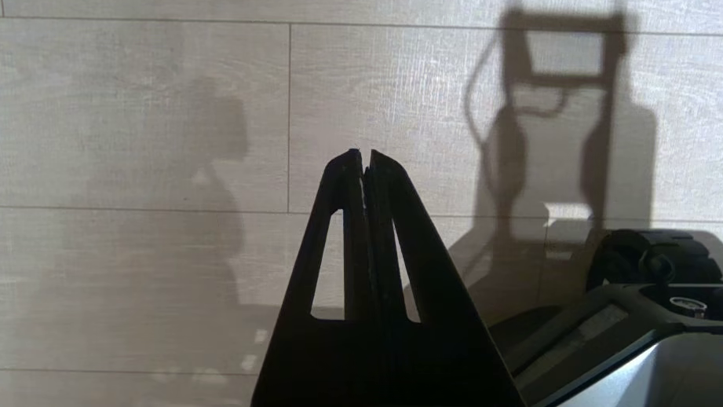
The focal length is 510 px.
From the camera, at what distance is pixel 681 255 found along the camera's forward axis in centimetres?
48.0

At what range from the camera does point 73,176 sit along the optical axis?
1.695 feet

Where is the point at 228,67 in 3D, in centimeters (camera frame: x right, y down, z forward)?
(-13.5, -13.8, 50.4)

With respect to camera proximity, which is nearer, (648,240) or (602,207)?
(648,240)

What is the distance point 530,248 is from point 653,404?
24.8cm

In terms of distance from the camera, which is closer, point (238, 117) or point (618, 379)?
point (618, 379)

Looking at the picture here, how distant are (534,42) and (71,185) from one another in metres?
0.504

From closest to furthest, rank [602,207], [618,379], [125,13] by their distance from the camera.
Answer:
[618,379] < [125,13] < [602,207]

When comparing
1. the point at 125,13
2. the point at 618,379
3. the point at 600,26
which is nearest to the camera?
the point at 618,379

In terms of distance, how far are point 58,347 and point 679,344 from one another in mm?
597

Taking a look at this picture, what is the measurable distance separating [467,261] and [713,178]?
27.5cm

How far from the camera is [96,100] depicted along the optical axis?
1.639ft

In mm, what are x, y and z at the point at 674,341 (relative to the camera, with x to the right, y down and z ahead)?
(194, 85, 335)

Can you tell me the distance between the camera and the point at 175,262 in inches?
21.62

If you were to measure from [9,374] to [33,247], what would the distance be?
16.4 centimetres

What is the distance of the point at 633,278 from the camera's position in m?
0.482

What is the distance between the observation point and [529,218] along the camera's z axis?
0.572 m

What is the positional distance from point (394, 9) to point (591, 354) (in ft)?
1.148

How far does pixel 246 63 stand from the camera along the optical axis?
1.653 feet

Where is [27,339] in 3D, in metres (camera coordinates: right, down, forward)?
(-0.386, 0.157, 0.558)

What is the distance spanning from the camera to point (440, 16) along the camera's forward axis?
1.671 feet

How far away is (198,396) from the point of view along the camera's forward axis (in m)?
0.591

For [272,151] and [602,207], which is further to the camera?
[602,207]
